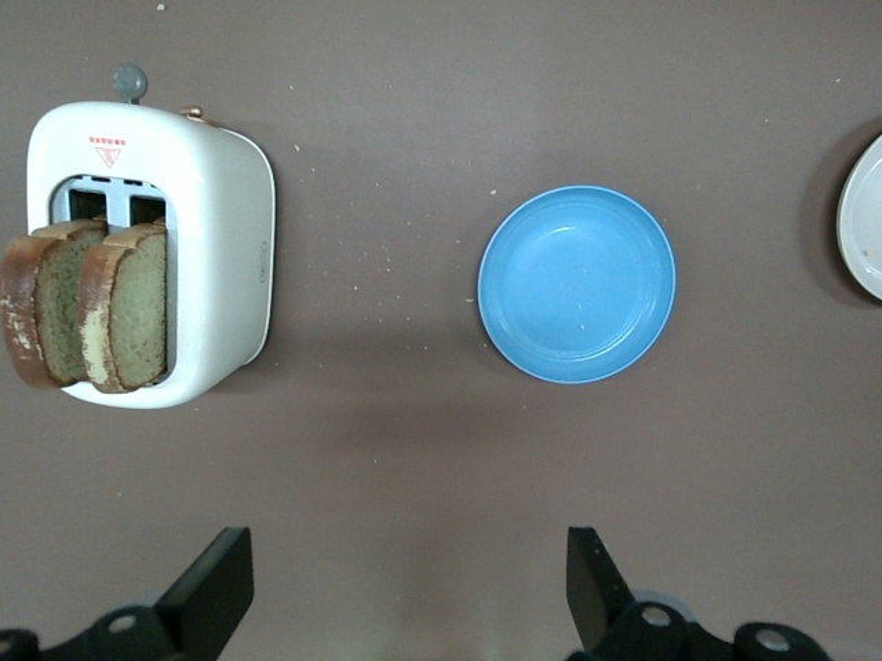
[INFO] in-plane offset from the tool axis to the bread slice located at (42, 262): left by 23.2 cm, up by 9.3 cm
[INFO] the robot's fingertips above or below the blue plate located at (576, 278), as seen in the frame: below
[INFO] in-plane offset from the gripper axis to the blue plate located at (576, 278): right by 14.4 cm, up by 8.7 cm
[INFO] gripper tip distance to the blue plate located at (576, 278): 42.6 cm
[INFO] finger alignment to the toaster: left by 20.5 cm, up by 16.2 cm
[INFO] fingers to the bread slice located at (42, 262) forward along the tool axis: 16.2 cm
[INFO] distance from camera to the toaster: 36.4 cm
